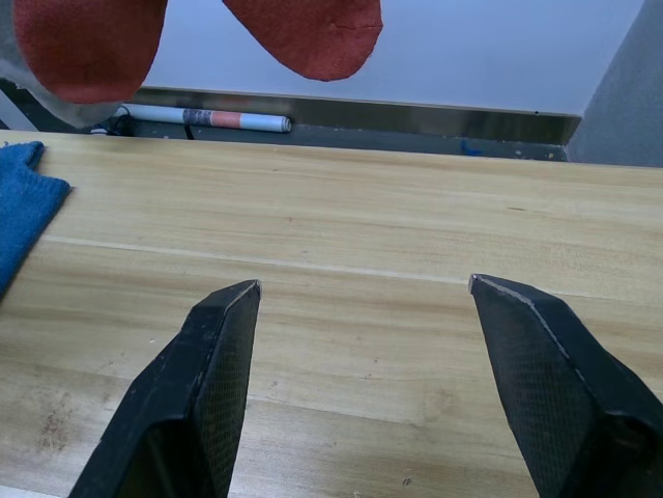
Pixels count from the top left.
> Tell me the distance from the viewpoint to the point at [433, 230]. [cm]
I'd estimate 29.7 cm.
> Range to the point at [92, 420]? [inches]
Roughly 8.8 in from the viewpoint.
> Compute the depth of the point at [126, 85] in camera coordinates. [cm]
Its depth is about 27.3 cm.
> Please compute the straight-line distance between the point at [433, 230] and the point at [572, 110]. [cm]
Roughly 91.0 cm.
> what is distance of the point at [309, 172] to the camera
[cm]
It's about 34.3 cm away.
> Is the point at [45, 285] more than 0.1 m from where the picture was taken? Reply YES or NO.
YES
